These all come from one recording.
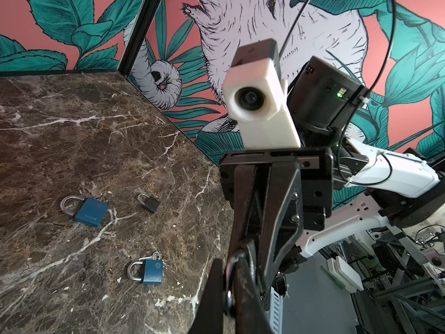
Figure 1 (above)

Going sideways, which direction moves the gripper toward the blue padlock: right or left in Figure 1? left
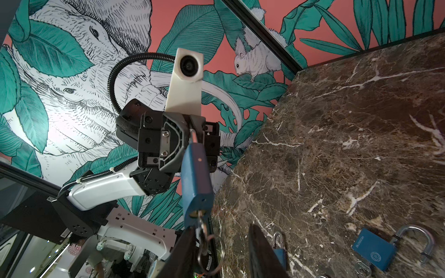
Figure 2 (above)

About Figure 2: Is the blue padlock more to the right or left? right
